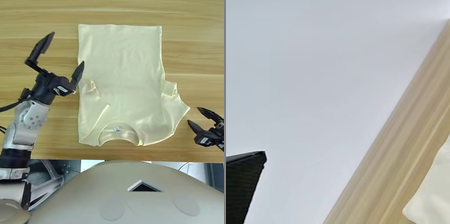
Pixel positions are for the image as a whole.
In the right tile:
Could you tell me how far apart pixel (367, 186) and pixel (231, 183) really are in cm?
47.6cm
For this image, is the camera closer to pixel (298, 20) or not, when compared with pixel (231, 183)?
nope
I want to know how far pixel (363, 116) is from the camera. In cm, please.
70.1cm
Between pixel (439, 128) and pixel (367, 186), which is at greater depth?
pixel (367, 186)
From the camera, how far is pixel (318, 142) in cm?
67.2cm
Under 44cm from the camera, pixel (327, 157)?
nope
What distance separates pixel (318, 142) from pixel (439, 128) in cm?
41.8cm
